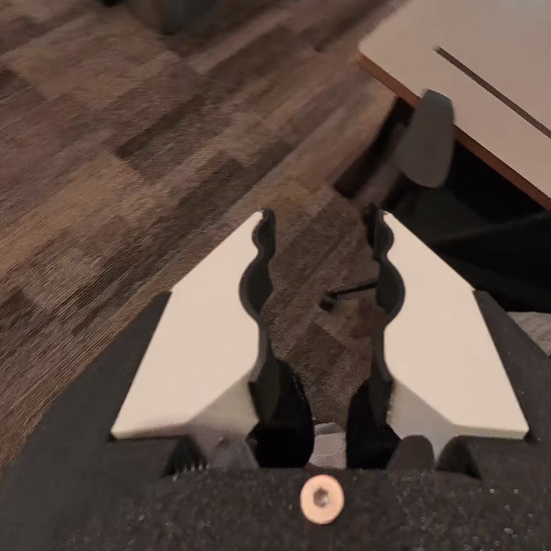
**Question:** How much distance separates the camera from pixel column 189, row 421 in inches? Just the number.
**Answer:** 2.7

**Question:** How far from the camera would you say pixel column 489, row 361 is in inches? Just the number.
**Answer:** 2.8

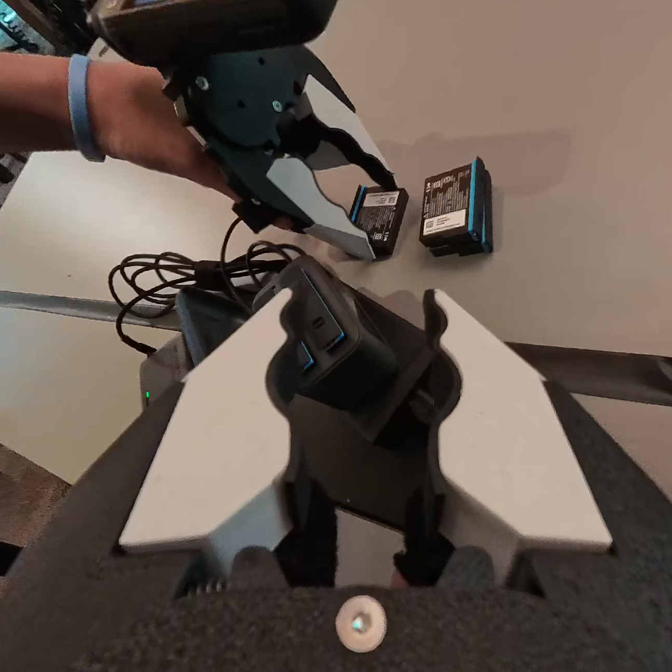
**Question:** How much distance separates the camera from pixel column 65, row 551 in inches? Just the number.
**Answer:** 2.5

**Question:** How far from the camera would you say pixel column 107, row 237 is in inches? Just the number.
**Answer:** 21.9

